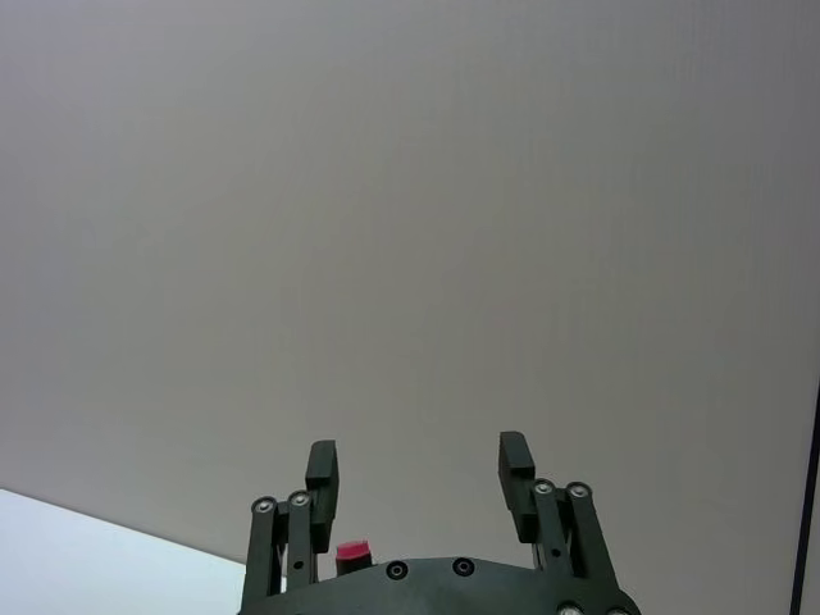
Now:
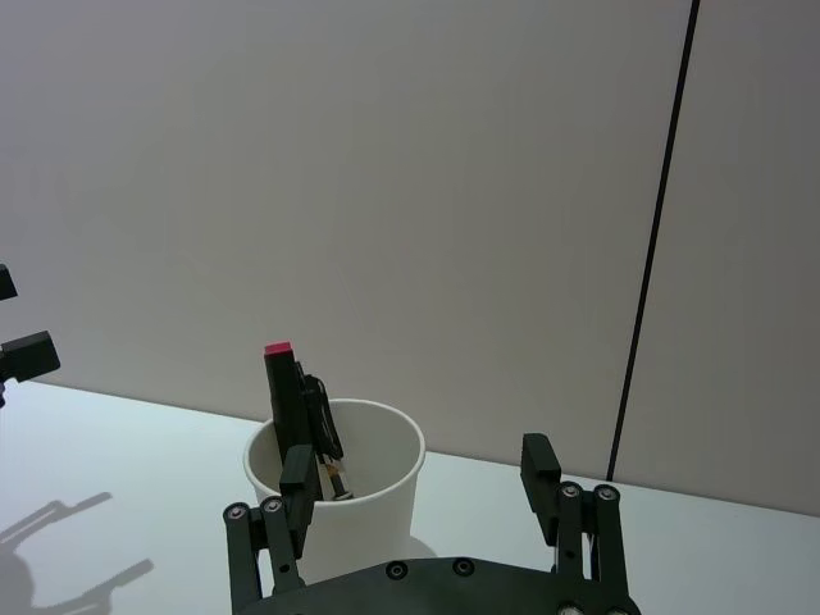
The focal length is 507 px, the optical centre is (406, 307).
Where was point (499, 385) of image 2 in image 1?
[623, 581]
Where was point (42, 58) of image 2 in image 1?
[145, 200]
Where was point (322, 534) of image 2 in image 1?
out of view
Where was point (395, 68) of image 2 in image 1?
[499, 210]
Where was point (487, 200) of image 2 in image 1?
[607, 356]
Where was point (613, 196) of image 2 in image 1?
[774, 359]
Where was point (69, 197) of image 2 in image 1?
[152, 330]
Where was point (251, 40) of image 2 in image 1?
[345, 182]
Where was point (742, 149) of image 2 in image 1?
out of view
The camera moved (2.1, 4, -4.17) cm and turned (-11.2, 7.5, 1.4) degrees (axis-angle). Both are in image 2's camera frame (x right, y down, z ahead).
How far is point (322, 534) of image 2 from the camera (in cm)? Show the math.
Same point in image 1: out of view, so can't triangulate
Estimated depth: about 20.7 cm
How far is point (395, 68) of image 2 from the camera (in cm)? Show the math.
Same point in image 1: (499, 210)
Lens distortion: small
Corrected for the turn = (499, 210) rotated by (11.2, -7.5, -1.4) degrees = (431, 103)
Parallax in x = 431 - 395 = 36 px
Pixels from centre = 431 - 406 = 25 px
Depth = (focal length * move right - pixels from centre * move ahead) / parallax = (507 * 2.1 - 25 * (-4.17)) / 36 = (1064.7 - (-104.25)) / 36 = 1168.95 / 36 = 32.5 cm
